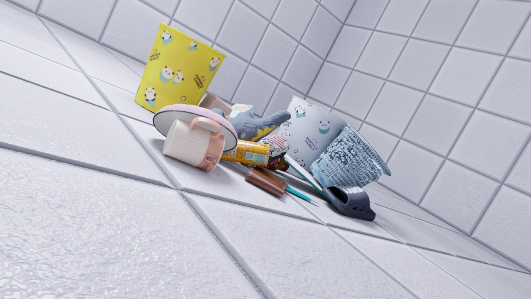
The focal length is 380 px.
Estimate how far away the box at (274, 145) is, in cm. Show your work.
Edges: (256, 142), (288, 149)
Real span ≈ 9.4 cm
Span in pixels = √((288 − 256)² + (149 − 142)²) = 33 px
Depth = focal length × real span ÷ span in pixels = 380 × 9.4 ÷ 33 = 108.2 cm
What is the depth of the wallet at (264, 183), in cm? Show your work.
Edges: (248, 171), (285, 190)
Real span ≈ 10.4 cm
Span in pixels = √((285 − 248)² + (190 − 171)²) = 42 px
Depth = focal length × real span ÷ span in pixels = 380 × 10.4 ÷ 42 = 94.1 cm
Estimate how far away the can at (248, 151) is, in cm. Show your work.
Edges: (222, 152), (269, 159)
Real span ≈ 11.7 cm
Span in pixels = √((269 − 222)² + (159 − 152)²) = 48 px
Depth = focal length × real span ÷ span in pixels = 380 × 11.7 ÷ 48 = 92.6 cm
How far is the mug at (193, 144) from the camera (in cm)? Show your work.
Edges: (169, 130), (223, 151)
Real span ≈ 11.9 cm
Span in pixels = √((223 − 169)² + (151 − 130)²) = 58 px
Depth = focal length × real span ÷ span in pixels = 380 × 11.9 ÷ 58 = 78.0 cm
